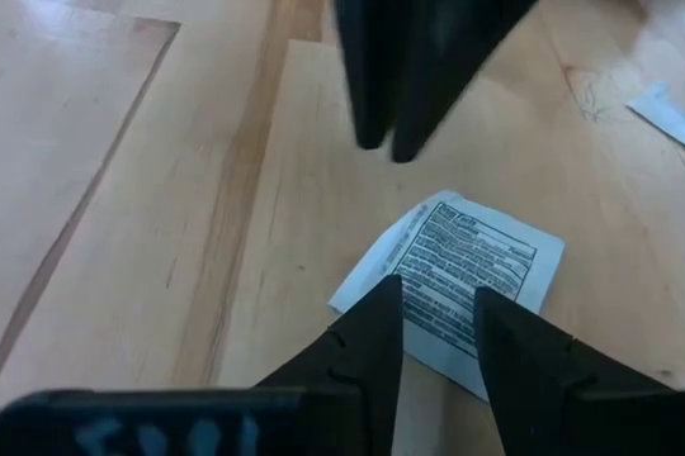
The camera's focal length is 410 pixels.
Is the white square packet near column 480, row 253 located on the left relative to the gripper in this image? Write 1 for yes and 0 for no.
0
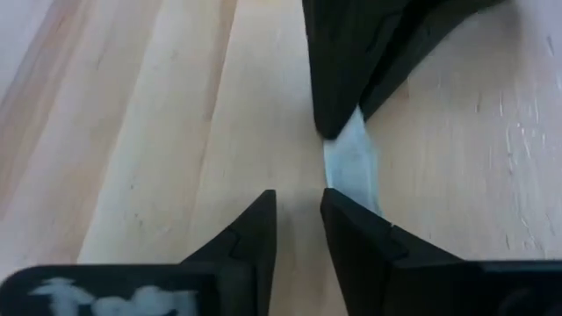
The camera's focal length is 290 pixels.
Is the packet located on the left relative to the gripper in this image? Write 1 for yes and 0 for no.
0
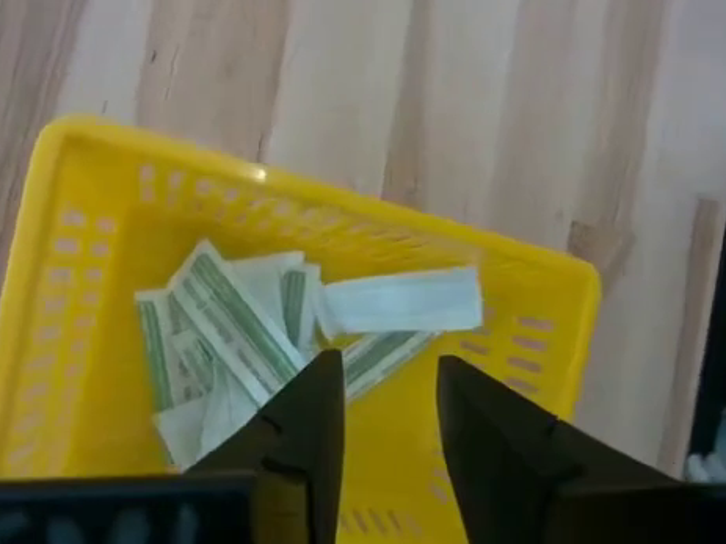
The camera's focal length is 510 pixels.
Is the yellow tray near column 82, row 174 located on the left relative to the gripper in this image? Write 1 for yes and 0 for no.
1
